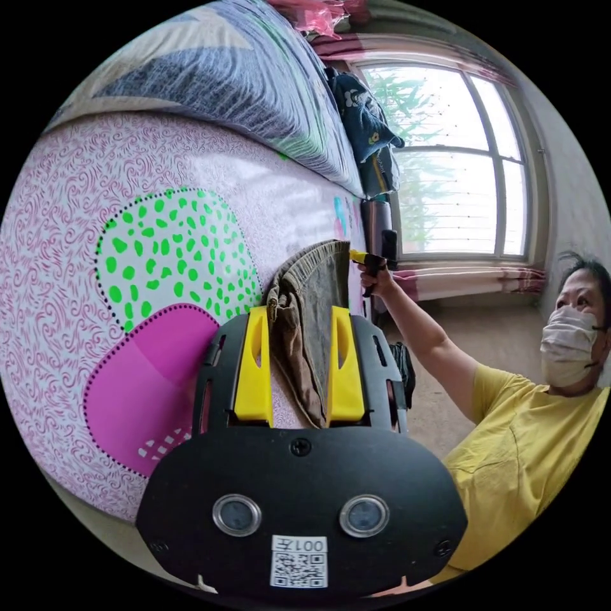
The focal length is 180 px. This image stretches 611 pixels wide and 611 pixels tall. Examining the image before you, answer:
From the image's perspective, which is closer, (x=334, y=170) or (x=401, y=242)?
(x=334, y=170)

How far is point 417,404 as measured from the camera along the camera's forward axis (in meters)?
1.25

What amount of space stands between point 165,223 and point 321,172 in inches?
15.95

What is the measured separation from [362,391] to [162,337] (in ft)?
0.40

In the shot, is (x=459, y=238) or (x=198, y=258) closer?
(x=198, y=258)

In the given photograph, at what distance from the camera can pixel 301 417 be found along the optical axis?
270 millimetres

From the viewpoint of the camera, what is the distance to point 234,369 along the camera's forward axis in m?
0.08

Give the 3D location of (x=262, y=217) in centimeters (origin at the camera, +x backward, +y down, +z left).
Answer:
(-19.7, -11.3, 5.8)

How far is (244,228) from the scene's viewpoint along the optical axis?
0.17 metres

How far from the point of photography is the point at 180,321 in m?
0.11

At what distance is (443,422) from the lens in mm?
1032

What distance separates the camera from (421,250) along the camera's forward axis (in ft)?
6.66

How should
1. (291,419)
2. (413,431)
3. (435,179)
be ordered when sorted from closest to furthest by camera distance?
(291,419), (413,431), (435,179)

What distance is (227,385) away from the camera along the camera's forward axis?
0.07m

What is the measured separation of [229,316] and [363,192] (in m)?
1.29

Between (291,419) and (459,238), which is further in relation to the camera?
(459,238)

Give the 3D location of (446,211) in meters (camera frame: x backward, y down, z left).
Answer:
(-1.720, -1.290, -1.786)

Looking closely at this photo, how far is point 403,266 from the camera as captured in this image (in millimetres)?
2065

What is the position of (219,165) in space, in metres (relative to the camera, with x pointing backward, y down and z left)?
(-0.125, -0.139, 0.086)

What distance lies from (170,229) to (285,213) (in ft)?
0.62

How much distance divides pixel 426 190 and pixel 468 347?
6.431ft

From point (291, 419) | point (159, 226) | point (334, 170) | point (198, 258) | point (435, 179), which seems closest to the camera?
point (159, 226)

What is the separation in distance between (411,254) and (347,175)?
198.6 centimetres
